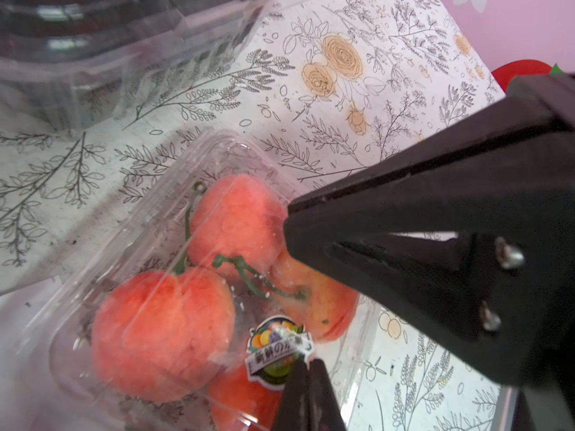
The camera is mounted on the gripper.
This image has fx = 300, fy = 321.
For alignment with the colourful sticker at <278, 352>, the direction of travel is left.
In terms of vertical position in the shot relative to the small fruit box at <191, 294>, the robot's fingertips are further down.
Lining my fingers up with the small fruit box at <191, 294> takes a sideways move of 38 millimetres to the left.
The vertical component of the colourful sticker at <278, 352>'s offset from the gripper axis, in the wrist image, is 7 millimetres up.
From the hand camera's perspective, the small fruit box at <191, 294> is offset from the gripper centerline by 20 millimetres up.
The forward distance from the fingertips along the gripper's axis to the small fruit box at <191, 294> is 10 millimetres.
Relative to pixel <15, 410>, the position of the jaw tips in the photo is higher.
